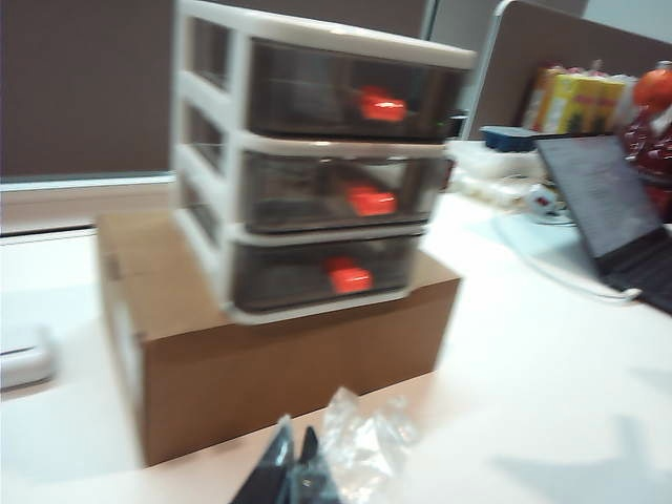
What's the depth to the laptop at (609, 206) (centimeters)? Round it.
72 cm.
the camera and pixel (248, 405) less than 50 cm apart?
Yes.
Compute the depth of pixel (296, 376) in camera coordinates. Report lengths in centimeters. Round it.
32 cm.
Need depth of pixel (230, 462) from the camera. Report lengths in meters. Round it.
0.29 m.
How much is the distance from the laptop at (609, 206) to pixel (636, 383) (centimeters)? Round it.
37 cm.
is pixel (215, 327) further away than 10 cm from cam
Yes.
